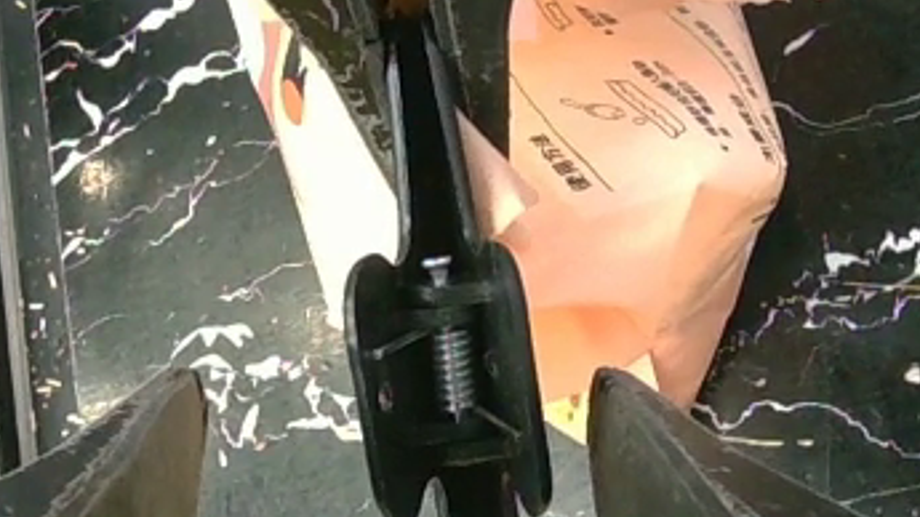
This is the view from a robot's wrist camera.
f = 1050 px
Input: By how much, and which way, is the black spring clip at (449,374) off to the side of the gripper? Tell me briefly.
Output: 0.007 m to the right or so.
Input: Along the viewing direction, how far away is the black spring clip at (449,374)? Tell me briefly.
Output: Roughly 0.143 m.
